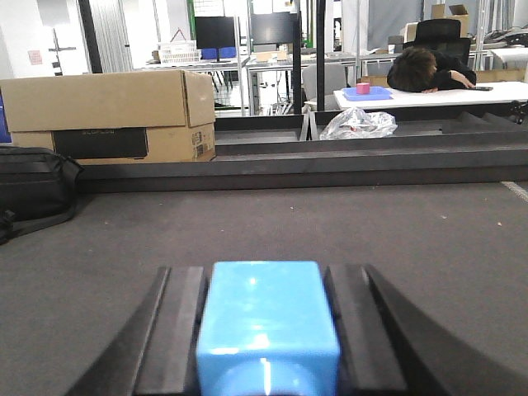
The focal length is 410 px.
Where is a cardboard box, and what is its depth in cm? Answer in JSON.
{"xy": [107, 115], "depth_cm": 97.7}
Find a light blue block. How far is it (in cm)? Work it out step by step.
Pixel: (268, 318)
Endpoints: (200, 328), (335, 328)
Span in pixels = 335 − 200 = 135 px
Physical span ≈ 2.8 cm
Depth = focal length × physical span ÷ span in pixels = 410 × 2.8 ÷ 135 = 8.5 cm
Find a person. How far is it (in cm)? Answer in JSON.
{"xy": [429, 70], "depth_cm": 216.8}
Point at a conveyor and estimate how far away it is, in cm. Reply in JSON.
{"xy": [330, 231], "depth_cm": 76.3}
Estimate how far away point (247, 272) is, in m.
0.10
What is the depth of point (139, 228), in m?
0.84
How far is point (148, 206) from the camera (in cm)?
93.5
